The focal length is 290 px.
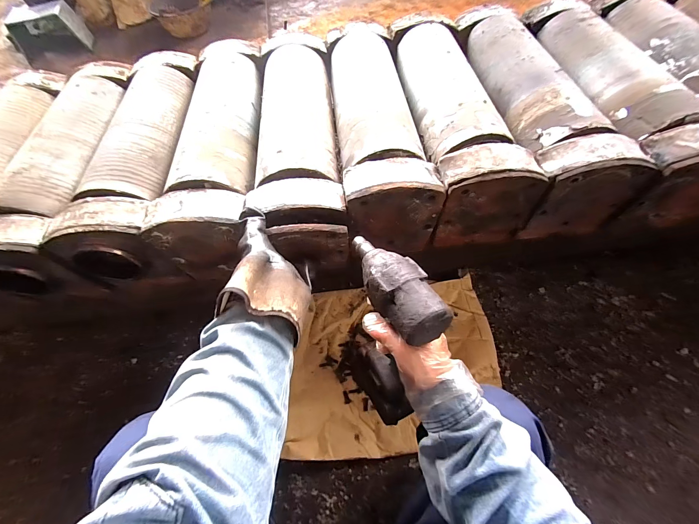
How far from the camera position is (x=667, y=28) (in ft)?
2.031

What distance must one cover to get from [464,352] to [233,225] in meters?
0.640

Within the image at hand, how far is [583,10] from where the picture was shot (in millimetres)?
657

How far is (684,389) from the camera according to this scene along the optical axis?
754 millimetres

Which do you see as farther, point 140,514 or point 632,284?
point 632,284

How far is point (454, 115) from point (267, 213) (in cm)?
37.0

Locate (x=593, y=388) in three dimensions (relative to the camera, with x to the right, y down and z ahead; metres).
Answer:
(0.625, 0.323, 0.753)

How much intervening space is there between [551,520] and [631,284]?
89.7cm

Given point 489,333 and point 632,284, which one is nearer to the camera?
point 489,333

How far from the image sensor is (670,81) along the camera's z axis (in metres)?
0.533

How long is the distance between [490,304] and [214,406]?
32.12 inches

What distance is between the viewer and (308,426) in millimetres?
694

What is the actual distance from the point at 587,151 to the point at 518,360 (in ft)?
1.816

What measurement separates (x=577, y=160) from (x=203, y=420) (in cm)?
59.0

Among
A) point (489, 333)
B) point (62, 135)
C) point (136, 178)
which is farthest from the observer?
point (489, 333)

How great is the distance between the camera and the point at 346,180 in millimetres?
483

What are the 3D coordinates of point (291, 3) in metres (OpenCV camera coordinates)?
(-0.402, -1.807, 2.054)

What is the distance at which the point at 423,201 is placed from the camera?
47.5 cm

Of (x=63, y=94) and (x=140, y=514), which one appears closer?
(x=140, y=514)

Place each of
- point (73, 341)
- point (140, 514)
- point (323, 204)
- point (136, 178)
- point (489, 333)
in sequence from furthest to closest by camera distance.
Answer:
point (73, 341) → point (489, 333) → point (136, 178) → point (323, 204) → point (140, 514)

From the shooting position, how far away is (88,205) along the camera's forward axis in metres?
0.465

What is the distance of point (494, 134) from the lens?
0.476m

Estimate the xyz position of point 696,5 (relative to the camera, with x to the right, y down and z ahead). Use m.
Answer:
(0.845, -0.626, 0.717)
